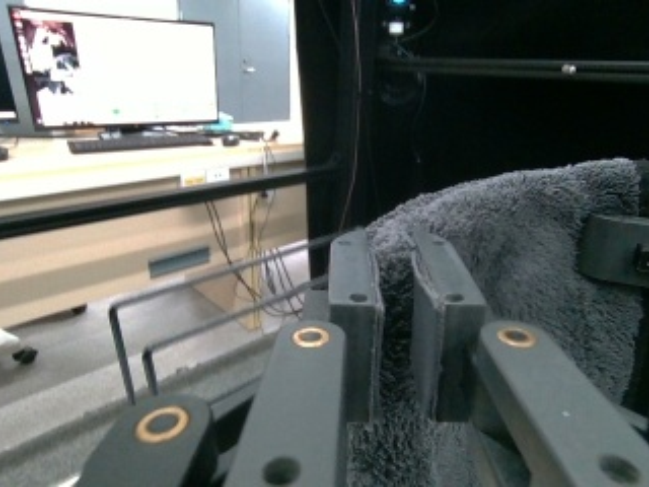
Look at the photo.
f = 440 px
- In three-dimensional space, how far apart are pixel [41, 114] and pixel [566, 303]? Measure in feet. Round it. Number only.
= 5
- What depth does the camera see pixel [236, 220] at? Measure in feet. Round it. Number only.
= 5
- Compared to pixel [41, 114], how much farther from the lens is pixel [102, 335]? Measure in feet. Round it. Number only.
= 1
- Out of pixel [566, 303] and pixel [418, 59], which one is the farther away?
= pixel [418, 59]
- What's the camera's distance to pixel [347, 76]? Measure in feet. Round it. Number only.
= 4
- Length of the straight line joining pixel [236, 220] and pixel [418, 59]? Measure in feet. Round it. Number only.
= 3
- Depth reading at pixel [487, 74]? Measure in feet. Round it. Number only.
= 4
